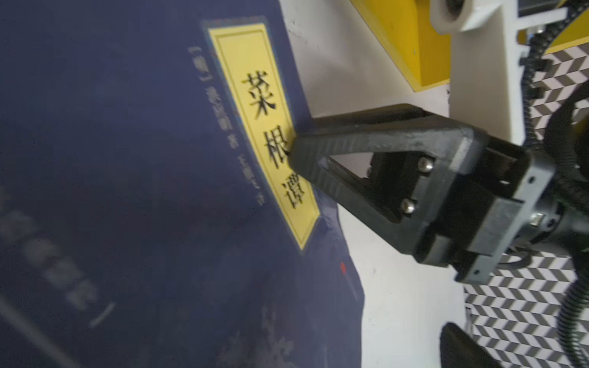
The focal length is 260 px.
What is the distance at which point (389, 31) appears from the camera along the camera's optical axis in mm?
273

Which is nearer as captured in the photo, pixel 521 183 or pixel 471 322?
pixel 521 183

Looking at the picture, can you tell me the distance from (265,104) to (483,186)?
3.87 inches

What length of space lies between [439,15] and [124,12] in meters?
0.141

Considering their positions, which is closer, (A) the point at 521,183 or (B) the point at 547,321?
(A) the point at 521,183

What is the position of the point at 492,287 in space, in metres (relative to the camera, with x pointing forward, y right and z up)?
(0.593, 0.464, -0.225)

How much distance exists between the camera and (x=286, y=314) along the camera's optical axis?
0.119 m

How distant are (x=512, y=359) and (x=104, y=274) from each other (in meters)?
0.831

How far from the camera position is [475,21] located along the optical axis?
12.0 centimetres

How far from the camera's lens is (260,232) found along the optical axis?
0.363 ft

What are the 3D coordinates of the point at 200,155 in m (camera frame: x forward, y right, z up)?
(0.086, -0.030, 0.009)

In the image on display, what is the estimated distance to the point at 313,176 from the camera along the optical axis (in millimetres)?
115

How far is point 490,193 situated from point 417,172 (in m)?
0.029

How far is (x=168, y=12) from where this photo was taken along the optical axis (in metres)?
0.076

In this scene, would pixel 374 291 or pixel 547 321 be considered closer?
pixel 374 291

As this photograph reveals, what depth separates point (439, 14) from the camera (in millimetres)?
130

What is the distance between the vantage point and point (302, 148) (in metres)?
0.112

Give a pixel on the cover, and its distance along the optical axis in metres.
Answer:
(98, 174), 0.064 metres
